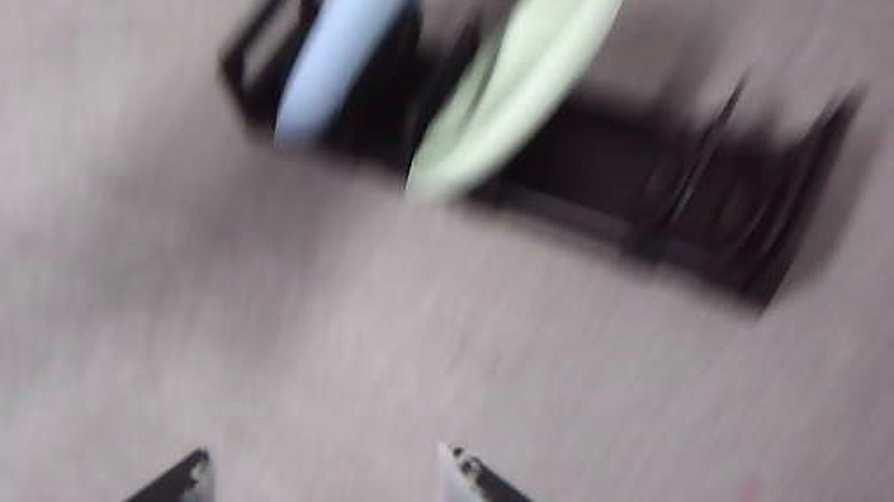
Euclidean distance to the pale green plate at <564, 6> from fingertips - 0.410 metres
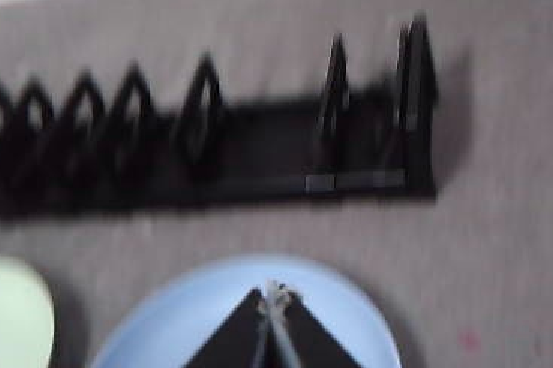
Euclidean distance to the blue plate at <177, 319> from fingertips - 0.333 metres
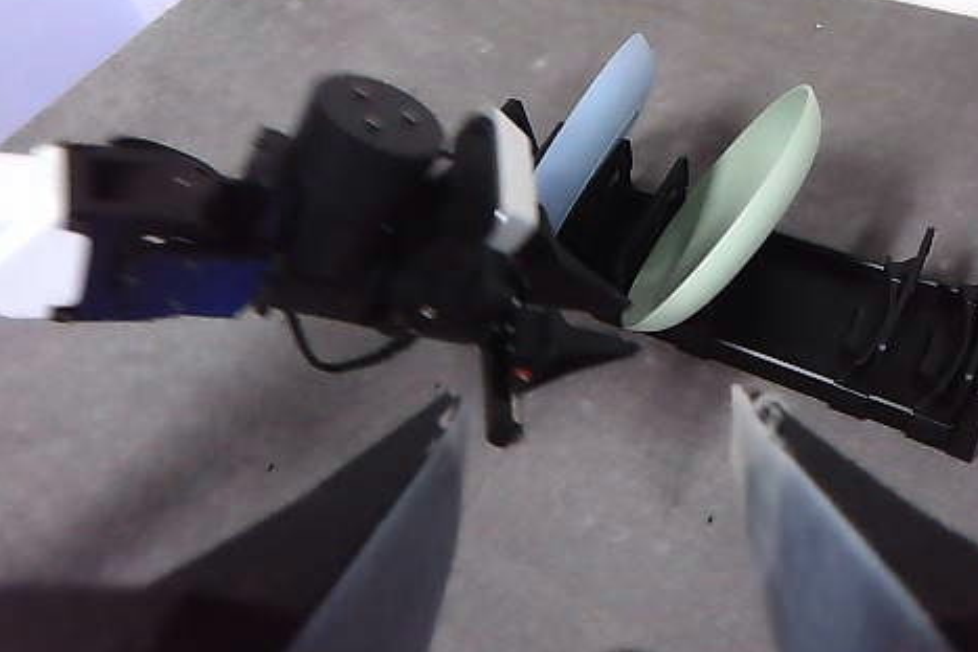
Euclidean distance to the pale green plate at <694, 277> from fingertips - 0.408 metres
